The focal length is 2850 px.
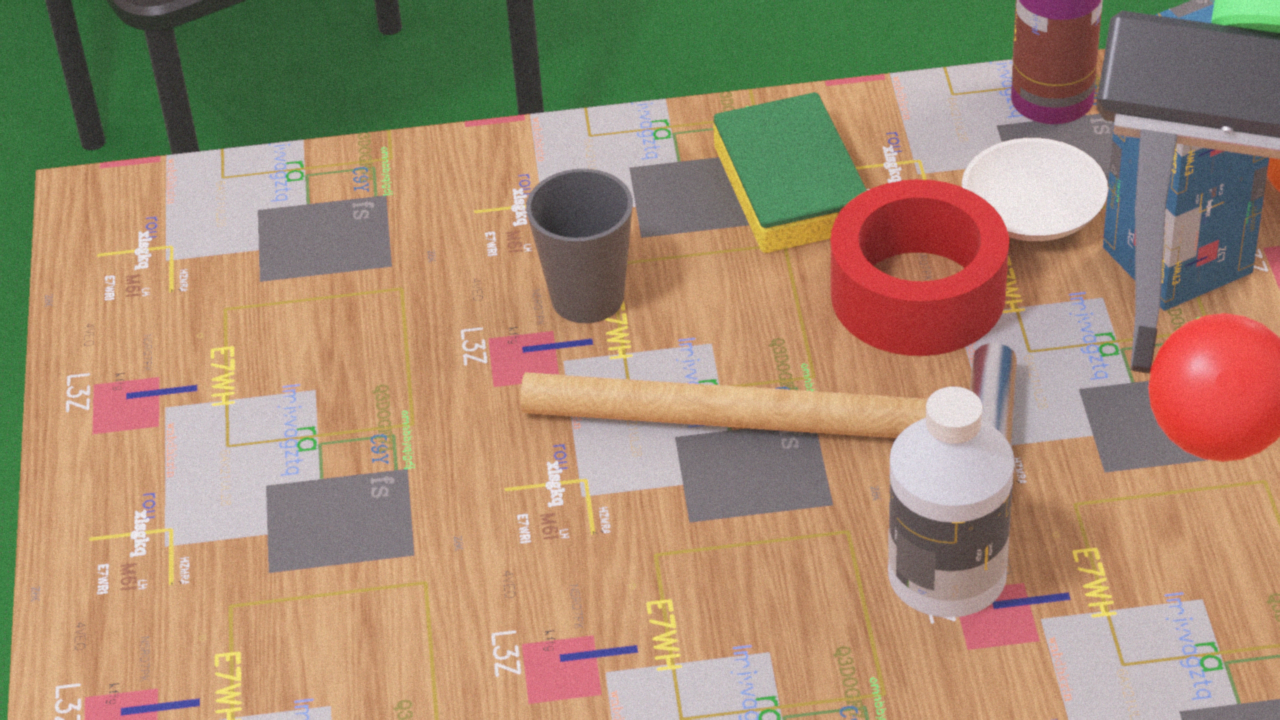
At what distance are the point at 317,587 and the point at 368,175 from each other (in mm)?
358

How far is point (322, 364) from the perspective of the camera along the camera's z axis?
5.850ft

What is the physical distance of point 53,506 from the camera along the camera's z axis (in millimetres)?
1710

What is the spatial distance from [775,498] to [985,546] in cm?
15.6

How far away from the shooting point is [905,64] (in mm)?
3291

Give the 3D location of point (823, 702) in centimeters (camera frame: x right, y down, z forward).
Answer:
(10.2, 19.0, 157.9)

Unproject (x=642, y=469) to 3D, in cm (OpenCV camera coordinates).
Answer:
(0.2, 6.6, 170.7)

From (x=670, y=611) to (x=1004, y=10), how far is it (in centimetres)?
185.5

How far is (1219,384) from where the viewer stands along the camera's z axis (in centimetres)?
122.9

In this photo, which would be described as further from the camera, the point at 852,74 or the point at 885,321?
the point at 852,74

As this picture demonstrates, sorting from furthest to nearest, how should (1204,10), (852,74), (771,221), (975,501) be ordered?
(852,74) → (771,221) → (1204,10) → (975,501)

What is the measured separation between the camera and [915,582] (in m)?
1.605

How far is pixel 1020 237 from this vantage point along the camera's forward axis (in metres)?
1.806

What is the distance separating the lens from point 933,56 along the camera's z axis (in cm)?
329.8

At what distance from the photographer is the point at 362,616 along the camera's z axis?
1638 millimetres

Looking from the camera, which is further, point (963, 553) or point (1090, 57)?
point (1090, 57)

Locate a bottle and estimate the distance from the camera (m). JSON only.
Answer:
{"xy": [950, 508], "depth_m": 1.550}

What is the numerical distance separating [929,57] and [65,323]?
166.8 cm

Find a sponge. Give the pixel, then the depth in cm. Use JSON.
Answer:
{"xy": [787, 169], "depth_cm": 184.7}
